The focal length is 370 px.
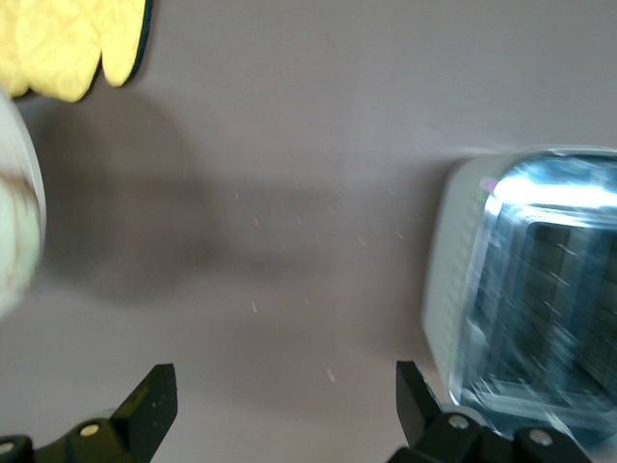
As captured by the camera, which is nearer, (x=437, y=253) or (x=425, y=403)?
(x=425, y=403)

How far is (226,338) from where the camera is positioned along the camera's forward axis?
52.6cm

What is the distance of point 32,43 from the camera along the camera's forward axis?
47.9cm

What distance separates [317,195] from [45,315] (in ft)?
1.507

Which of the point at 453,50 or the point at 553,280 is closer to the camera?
the point at 553,280

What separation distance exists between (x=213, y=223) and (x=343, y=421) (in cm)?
32.9

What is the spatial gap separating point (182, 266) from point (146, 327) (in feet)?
0.371

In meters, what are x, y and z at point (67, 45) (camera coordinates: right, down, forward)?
(-0.311, -0.240, 0.474)

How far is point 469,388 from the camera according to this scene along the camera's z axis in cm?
30.6

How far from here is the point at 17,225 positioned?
0.322 meters

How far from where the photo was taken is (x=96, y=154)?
510 mm

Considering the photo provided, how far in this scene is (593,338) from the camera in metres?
0.305

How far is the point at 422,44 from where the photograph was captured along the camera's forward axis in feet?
1.402

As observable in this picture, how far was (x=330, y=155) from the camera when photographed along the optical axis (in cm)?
46.4

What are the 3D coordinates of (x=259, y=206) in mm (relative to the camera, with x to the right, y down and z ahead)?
(-66, -34, 488)

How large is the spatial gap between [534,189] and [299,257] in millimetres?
290

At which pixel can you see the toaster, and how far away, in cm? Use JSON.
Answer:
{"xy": [531, 310], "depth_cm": 30.7}

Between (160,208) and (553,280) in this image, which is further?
(160,208)
